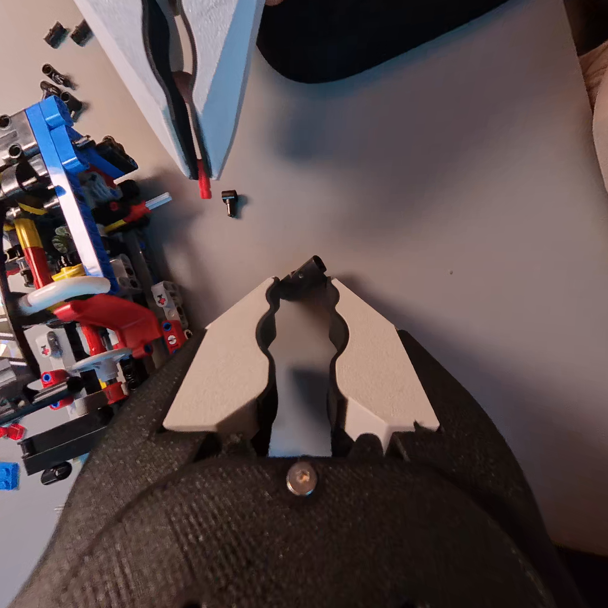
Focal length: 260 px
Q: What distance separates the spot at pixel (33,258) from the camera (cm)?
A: around 12.8 cm
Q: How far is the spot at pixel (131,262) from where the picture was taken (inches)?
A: around 6.3 in
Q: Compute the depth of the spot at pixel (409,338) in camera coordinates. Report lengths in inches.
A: around 3.6 in
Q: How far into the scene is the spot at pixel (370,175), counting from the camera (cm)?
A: around 15.7 cm
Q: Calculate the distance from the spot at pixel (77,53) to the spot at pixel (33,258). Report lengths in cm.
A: around 16.1 cm
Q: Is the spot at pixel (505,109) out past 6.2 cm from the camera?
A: yes
